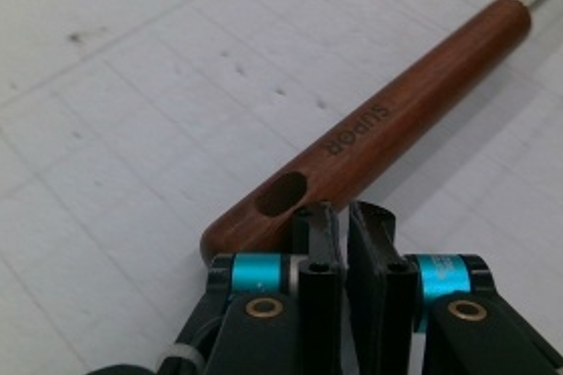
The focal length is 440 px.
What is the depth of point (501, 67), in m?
0.152
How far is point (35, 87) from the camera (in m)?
0.141
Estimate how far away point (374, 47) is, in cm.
15.5
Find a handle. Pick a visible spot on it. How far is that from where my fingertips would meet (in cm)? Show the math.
Where the fingertips would meet: pixel (334, 246), depth ~ 11.4 cm
Handle: pixel (392, 111), depth ~ 10.5 cm
Forward = object depth - fingertip depth = 10.5 - 11.4 = -0.9 cm
Right of the fingertips ~ 1.3 cm
Down from the fingertips ~ -3.3 cm
Straight-line distance = sqrt(forward**2 + right**2 + down**2) = sqrt((-0.9)**2 + 1.3**2 + (-3.3)**2) = 3.7 cm
